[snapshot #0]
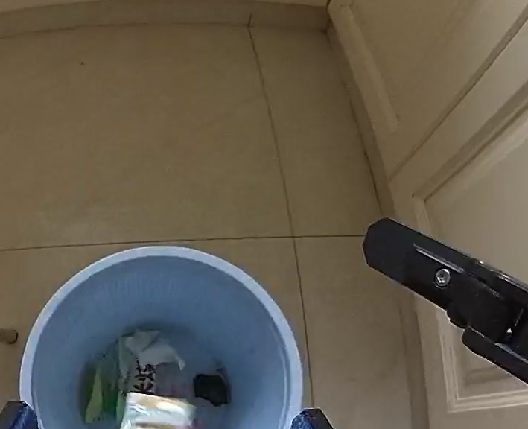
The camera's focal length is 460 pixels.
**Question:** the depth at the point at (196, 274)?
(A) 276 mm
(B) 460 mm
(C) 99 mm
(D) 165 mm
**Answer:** B

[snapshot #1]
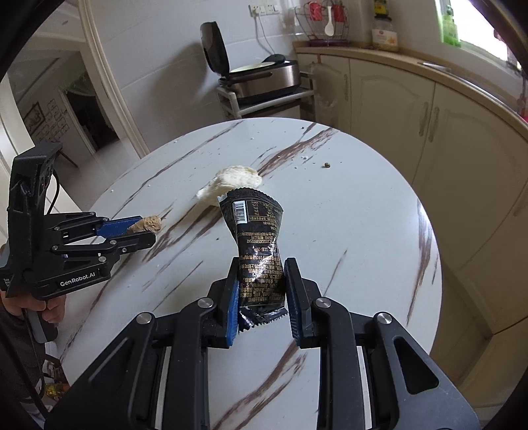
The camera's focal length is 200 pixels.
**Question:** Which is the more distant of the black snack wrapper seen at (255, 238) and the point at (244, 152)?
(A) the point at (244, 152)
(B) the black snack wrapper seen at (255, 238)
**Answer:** A

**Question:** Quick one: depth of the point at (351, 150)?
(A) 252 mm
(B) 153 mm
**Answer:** A

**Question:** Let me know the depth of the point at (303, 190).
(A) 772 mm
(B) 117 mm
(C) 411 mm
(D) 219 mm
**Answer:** D

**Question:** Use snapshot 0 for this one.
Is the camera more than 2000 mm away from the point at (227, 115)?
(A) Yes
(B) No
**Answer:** B

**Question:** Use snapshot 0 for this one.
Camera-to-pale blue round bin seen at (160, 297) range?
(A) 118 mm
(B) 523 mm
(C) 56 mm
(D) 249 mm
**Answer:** B

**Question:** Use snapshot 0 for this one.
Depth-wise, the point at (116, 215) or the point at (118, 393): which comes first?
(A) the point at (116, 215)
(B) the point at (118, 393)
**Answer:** B

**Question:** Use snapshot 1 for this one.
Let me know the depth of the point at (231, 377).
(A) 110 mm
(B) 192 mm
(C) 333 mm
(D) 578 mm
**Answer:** A

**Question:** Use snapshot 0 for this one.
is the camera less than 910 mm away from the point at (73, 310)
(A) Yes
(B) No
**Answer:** A

